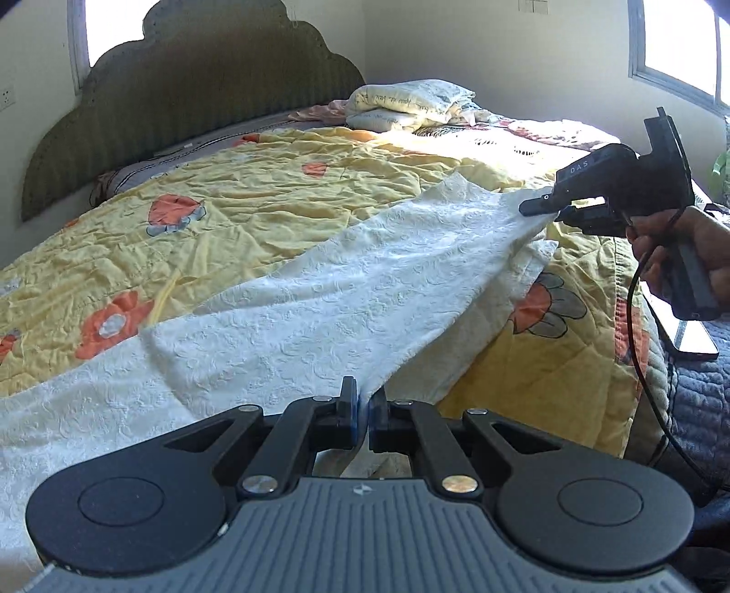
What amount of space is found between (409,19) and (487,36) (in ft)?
1.76

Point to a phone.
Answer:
(688, 337)

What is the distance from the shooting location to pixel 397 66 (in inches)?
72.85

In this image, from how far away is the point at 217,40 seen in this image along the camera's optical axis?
114.2 cm

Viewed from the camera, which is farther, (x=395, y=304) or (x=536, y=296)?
(x=536, y=296)

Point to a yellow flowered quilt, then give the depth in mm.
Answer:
(237, 205), 462 mm

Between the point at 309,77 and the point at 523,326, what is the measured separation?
2004 millimetres

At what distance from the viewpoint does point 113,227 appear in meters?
0.47

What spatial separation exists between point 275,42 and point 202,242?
1693 mm

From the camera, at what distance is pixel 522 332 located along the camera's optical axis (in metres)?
0.23

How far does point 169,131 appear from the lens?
1211mm

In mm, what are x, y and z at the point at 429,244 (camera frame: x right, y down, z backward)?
(61, -55, -296)

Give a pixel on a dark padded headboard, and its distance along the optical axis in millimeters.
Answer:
[191, 91], 1192 millimeters

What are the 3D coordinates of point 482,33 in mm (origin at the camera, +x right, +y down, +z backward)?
(690, -1536, -1362)

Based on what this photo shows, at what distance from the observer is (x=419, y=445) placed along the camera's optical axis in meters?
0.08

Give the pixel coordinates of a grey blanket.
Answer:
[698,397]

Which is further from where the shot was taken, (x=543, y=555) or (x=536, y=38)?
(x=536, y=38)

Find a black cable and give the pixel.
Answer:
(631, 328)

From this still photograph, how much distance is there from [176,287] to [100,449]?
190 mm

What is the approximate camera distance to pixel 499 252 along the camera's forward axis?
247 millimetres

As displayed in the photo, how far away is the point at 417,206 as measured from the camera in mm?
364
